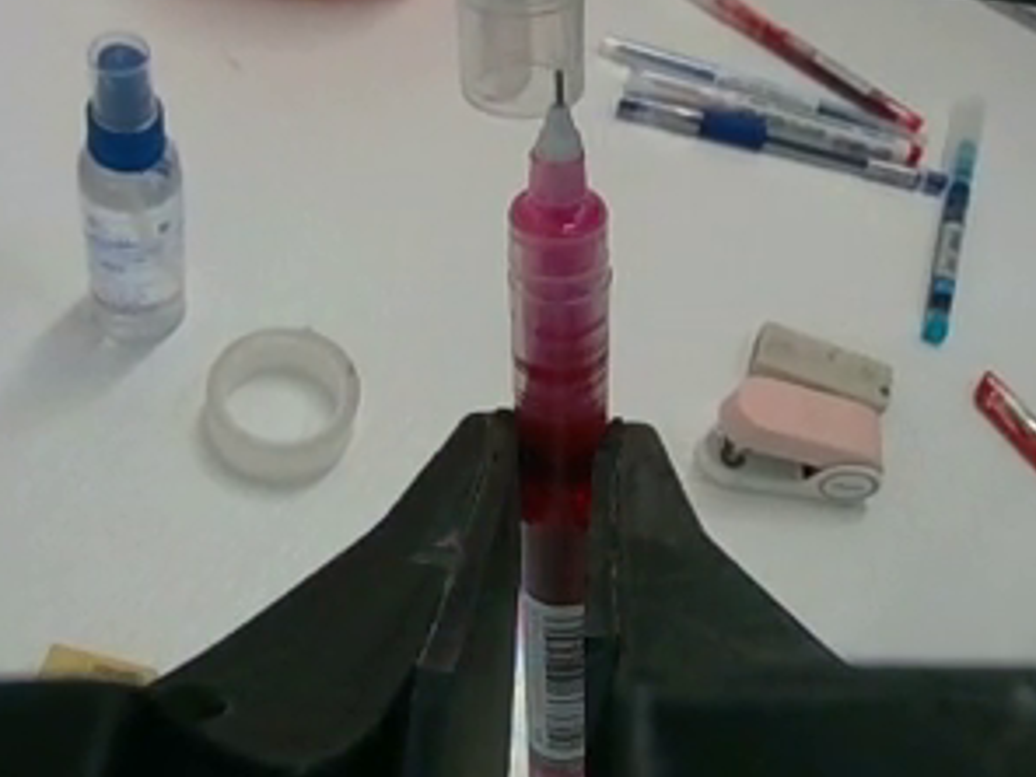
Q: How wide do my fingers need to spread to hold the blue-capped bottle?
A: 2.9 cm
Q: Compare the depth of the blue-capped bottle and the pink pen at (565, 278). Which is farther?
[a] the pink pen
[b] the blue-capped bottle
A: [b] the blue-capped bottle
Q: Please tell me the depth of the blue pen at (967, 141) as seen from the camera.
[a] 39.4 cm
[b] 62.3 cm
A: [b] 62.3 cm
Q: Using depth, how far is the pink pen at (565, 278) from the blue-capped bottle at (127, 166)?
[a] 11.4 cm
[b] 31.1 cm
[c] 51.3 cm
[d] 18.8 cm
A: [b] 31.1 cm
